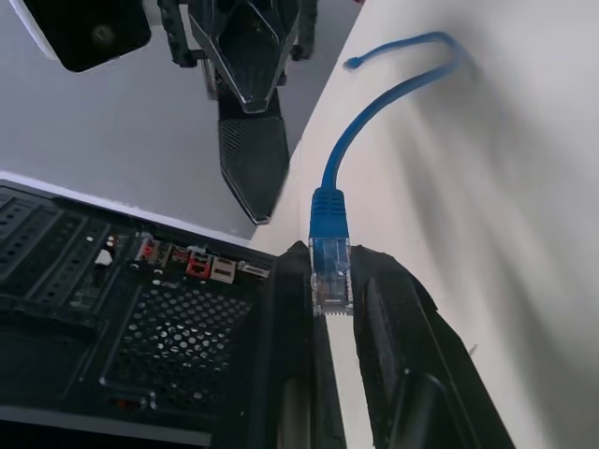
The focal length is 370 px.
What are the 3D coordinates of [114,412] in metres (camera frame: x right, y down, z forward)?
(-0.103, 0.104, 0.202)

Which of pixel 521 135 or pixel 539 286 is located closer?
pixel 539 286

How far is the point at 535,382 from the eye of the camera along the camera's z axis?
137 mm

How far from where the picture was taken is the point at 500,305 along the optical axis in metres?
0.160

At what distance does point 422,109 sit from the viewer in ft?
0.885

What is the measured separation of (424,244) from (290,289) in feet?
0.552

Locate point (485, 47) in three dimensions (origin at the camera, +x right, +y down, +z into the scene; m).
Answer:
(0.112, -0.110, 0.222)

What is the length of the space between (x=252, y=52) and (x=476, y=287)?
14.4 centimetres

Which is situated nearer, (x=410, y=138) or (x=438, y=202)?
(x=438, y=202)

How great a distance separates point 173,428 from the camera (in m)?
0.206

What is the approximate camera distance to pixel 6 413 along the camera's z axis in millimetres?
188

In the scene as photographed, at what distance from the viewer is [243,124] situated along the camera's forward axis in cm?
14.4

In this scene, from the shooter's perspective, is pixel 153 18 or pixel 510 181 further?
pixel 510 181

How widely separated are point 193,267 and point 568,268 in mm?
267

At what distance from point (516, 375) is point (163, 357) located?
201 mm

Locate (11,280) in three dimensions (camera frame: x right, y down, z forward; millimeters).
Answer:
(-198, 37, 248)

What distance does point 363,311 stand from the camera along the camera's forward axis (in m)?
0.078

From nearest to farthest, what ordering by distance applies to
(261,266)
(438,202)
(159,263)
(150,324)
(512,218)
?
1. (512,218)
2. (438,202)
3. (150,324)
4. (159,263)
5. (261,266)

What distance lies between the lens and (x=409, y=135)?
27.7cm

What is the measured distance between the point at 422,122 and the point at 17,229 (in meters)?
0.321

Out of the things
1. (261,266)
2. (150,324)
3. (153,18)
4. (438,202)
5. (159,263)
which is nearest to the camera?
(153,18)

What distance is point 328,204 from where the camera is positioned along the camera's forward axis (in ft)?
0.346
